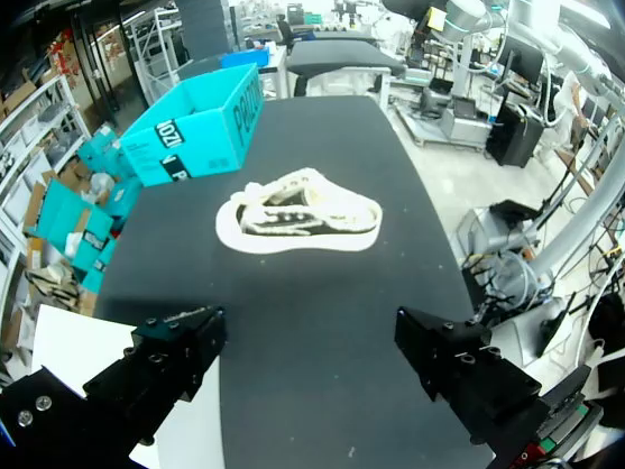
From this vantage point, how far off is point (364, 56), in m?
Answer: 1.20 m, roughly.
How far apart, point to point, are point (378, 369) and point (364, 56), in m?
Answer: Approximately 1.64 m.
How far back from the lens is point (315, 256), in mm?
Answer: About 366 mm.
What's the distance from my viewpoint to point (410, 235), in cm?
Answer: Estimated at 38 cm.
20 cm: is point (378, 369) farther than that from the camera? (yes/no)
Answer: yes
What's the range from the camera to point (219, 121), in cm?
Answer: I'd estimate 39 cm.
